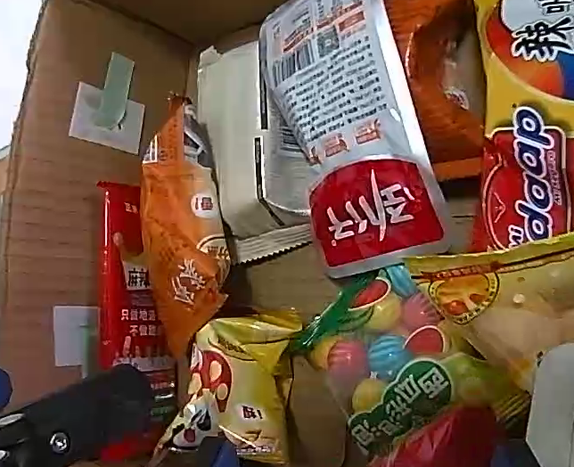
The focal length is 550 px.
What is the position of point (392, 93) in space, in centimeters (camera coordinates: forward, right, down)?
(18.0, 3.5, -4.8)

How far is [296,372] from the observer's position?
232 millimetres

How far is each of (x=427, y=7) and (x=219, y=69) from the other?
0.103 metres

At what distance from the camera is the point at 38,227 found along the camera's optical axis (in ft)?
0.775

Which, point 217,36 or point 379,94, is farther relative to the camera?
point 217,36

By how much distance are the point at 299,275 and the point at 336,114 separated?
0.077 metres

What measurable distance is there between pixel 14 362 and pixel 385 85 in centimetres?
19.1

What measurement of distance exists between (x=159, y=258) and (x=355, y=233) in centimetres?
8.9

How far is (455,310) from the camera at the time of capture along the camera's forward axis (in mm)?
148

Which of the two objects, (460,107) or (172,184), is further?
(172,184)

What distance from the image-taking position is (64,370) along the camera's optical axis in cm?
23.8

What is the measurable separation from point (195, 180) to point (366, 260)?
0.265ft

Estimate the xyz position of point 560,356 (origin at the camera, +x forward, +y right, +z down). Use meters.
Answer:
(0.106, 0.059, 0.026)

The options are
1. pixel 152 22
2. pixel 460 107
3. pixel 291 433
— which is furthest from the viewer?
pixel 152 22

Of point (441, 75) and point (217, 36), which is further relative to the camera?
point (217, 36)

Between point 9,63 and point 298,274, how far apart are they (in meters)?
0.705

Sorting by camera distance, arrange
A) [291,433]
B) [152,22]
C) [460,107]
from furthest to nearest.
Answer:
[152,22]
[291,433]
[460,107]

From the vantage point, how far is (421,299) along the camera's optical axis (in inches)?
7.07

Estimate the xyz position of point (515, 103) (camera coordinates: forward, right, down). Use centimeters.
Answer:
(15.8, 7.0, -4.2)

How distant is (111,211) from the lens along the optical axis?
251 mm

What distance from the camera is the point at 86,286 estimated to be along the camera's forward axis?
0.252m

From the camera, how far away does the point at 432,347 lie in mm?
171

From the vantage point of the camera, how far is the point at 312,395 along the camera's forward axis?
22.6 cm
